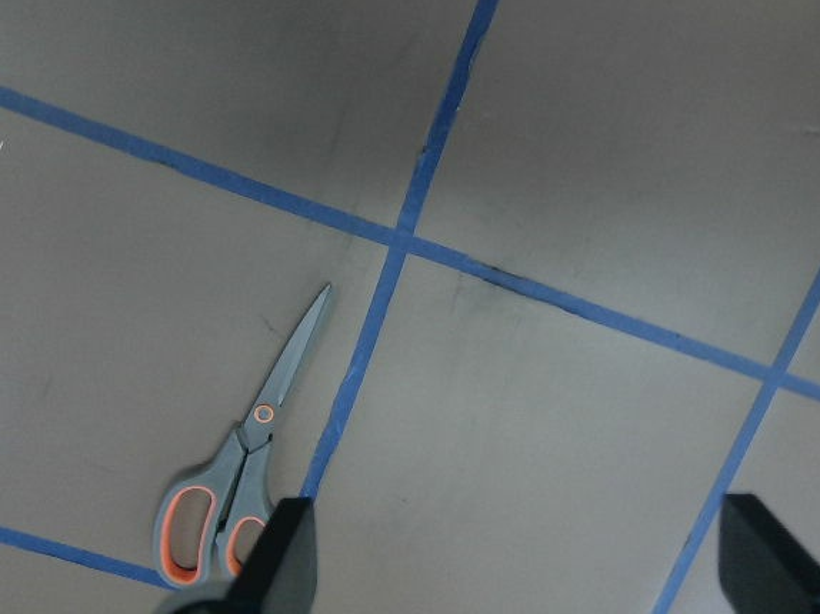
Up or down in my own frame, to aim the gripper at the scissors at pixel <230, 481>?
Down.
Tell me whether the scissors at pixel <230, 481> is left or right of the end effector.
Left.
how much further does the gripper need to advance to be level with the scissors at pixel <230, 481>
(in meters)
0.210 m.
